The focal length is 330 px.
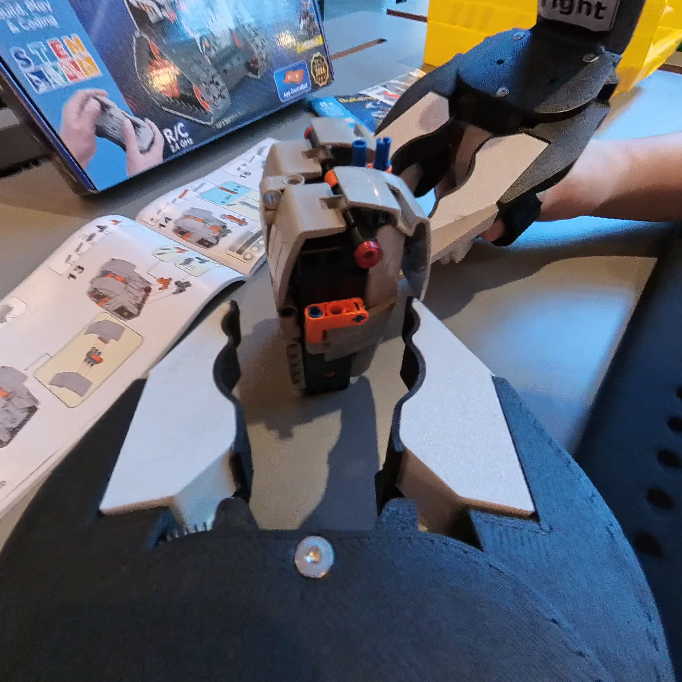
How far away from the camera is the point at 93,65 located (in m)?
0.226

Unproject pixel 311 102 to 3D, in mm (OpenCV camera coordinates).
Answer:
(-38, -300, 396)

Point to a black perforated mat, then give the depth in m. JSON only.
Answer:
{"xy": [670, 362], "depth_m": 0.187}

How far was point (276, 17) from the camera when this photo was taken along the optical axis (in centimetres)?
31.8

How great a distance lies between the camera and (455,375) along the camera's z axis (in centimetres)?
9.3

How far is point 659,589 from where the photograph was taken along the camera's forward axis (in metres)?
0.128

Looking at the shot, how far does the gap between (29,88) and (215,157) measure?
148 millimetres

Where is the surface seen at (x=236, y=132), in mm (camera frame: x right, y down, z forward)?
(-122, -240, 359)

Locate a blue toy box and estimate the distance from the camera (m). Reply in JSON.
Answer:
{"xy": [146, 47], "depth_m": 0.246}

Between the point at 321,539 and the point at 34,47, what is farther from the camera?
the point at 34,47

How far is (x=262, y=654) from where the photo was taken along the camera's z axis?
42 mm

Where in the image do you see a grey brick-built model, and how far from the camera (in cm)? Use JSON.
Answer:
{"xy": [326, 278], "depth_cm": 10.8}

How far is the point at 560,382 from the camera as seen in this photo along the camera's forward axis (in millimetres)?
199

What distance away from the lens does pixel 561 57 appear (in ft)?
0.548

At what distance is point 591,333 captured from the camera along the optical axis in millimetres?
221

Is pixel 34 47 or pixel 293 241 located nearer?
pixel 293 241

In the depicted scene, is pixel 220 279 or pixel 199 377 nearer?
pixel 199 377

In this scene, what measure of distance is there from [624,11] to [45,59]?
34.2 centimetres

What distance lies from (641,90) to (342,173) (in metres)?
0.629

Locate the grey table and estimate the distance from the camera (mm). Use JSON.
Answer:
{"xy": [523, 341], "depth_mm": 214}

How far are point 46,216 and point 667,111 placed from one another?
71.3 cm

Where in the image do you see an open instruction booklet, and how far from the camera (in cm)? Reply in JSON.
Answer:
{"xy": [83, 320], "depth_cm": 19.9}
